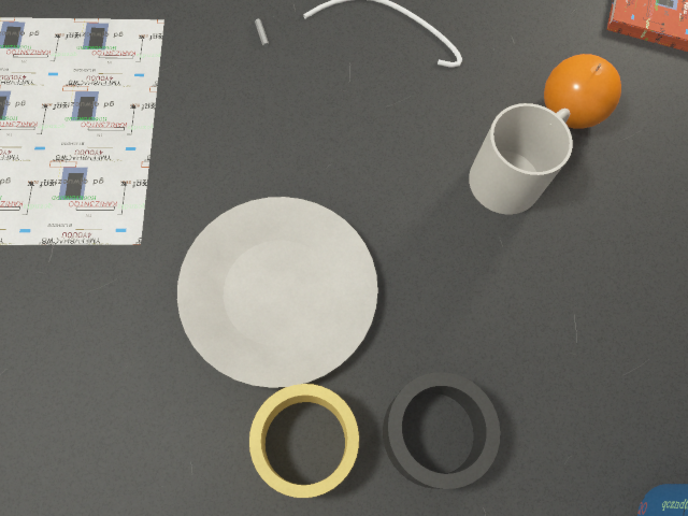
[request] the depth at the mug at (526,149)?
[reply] I'd say 68.0 cm.
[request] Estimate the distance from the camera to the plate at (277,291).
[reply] About 62.3 cm from the camera.
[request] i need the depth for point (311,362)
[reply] About 58.9 cm from the camera.
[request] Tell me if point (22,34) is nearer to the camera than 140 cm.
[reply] Yes
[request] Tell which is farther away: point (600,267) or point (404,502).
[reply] The more distant is point (600,267).
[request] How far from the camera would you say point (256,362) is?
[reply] Point (256,362) sits about 58.9 cm away.
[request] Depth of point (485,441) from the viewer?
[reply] Around 53.8 cm.
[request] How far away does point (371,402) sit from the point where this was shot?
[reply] It's roughly 59.2 cm from the lens.
